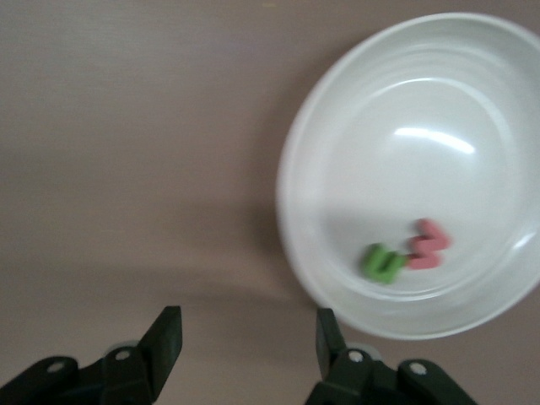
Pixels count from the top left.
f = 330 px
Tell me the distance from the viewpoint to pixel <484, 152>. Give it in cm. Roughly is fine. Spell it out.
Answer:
twenty-two centimetres
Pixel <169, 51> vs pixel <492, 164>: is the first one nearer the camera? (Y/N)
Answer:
Y
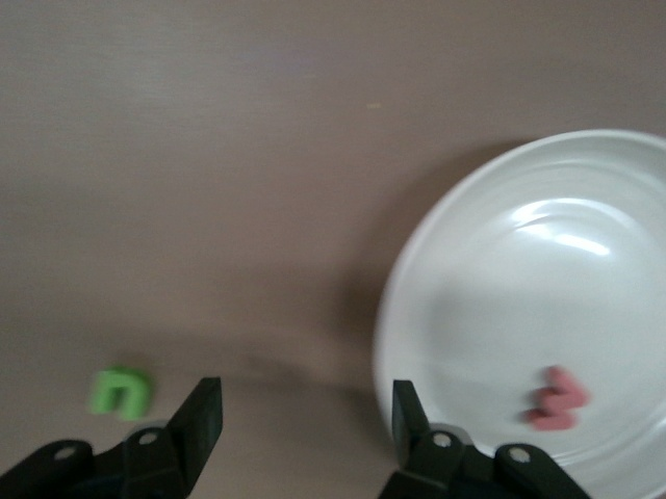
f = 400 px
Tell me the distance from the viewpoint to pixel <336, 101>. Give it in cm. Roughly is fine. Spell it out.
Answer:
nineteen centimetres
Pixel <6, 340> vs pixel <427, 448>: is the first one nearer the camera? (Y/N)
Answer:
N
